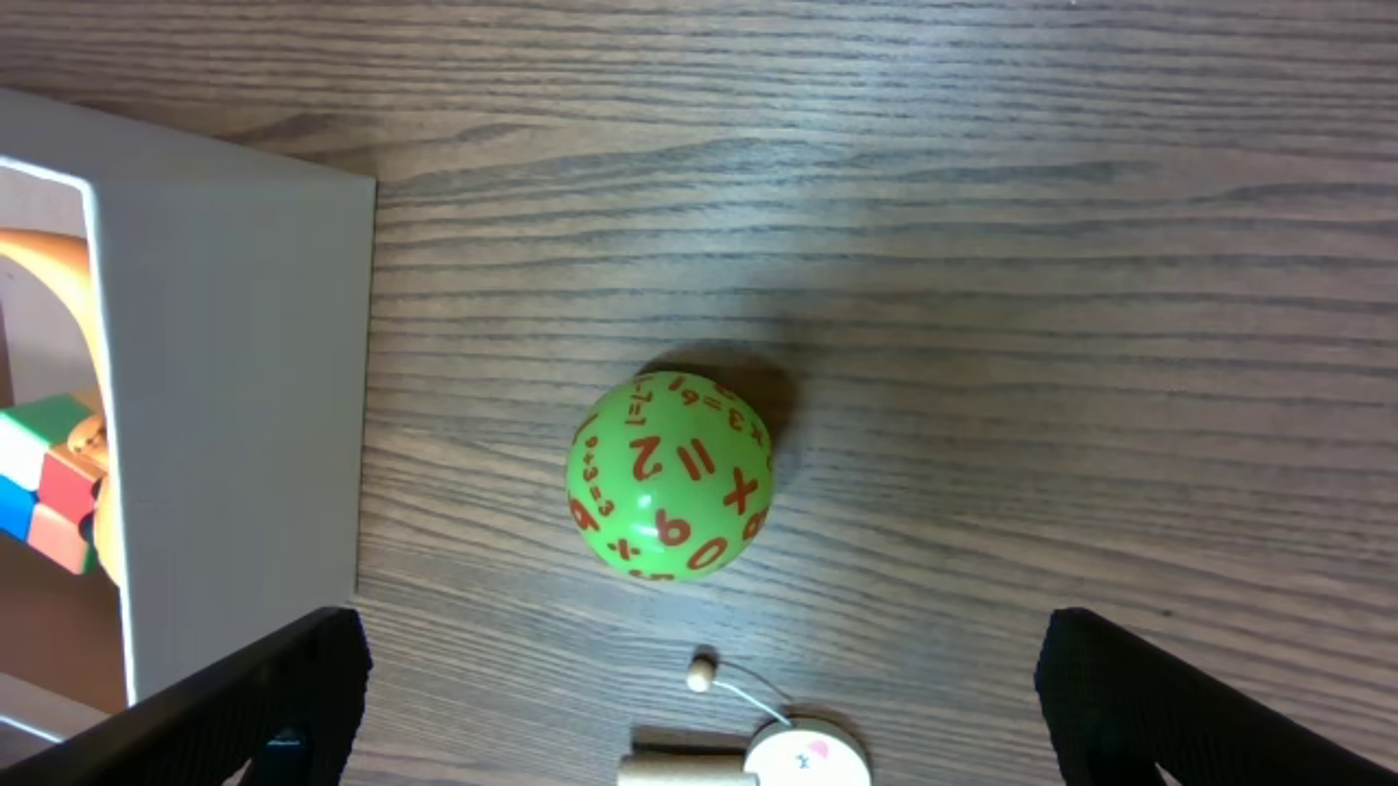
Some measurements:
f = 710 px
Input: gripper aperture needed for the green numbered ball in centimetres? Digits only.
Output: 6.2
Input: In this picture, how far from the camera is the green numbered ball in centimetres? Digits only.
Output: 19.5
